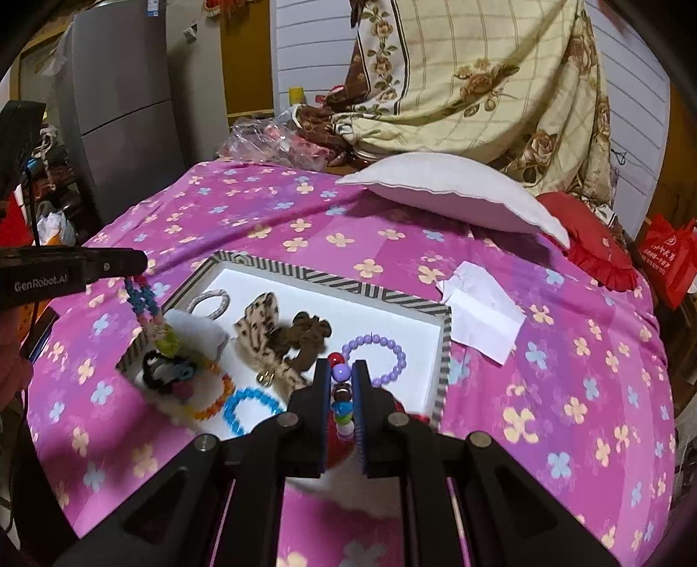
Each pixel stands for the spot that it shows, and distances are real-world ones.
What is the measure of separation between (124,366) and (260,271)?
22.3cm

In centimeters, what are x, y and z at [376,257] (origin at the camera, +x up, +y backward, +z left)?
(6.3, -40.4, -6.1)

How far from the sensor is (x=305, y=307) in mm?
330

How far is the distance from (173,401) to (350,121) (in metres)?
0.85

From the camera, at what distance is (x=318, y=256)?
404 millimetres

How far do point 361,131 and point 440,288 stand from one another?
60.3 cm

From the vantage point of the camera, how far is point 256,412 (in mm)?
234

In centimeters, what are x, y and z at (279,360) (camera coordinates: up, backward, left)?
(-6.2, -25.9, 5.8)

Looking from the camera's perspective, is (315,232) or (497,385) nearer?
(497,385)

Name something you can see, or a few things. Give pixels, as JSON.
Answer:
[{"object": "purple bracelet", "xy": [377, 355]}, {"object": "flower-bead strand", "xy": [150, 314]}]

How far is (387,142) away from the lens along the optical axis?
0.68 m

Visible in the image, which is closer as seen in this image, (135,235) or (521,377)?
(521,377)

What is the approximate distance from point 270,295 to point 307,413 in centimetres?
18.8

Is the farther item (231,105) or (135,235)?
(231,105)

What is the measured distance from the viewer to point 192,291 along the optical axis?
329 millimetres

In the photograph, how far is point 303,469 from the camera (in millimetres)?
63

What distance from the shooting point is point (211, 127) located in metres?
1.25

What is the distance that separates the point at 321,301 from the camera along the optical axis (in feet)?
1.10
